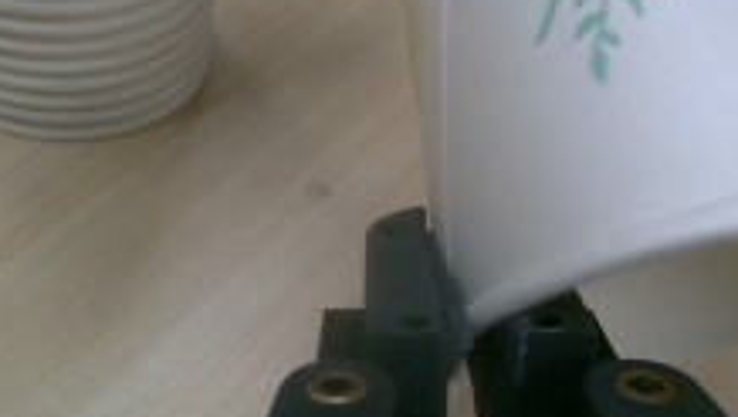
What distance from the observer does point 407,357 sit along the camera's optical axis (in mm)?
74

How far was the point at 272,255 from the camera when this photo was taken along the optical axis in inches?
6.84

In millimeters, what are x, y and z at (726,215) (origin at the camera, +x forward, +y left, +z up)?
(63, -31, -1)

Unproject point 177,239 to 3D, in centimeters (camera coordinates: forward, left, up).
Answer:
(17.2, 4.4, -0.7)

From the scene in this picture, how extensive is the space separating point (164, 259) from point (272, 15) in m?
0.095

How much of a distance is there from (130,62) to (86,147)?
0.025m

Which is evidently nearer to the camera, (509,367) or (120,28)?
(509,367)

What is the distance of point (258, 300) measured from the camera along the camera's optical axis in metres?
0.166

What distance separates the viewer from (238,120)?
7.81 inches

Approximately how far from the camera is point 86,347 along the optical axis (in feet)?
0.496

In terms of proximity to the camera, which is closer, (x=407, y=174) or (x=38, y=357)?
(x=38, y=357)

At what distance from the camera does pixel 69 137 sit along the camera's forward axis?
0.182 m

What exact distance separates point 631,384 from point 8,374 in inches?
4.83

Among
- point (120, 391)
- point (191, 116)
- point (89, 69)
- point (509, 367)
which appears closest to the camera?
point (509, 367)

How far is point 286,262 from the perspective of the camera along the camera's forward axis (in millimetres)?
174

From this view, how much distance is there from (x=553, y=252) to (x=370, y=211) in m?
0.115

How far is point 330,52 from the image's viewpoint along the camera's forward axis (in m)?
0.222
